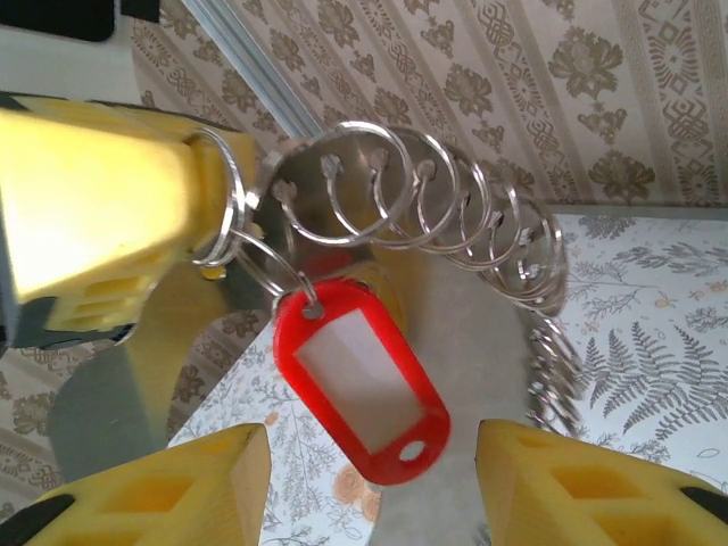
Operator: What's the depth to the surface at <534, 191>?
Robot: approximately 58.5 centimeters
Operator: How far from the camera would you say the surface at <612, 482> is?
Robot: approximately 7.0 centimeters
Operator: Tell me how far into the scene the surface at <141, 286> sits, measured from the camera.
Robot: approximately 8.6 centimeters
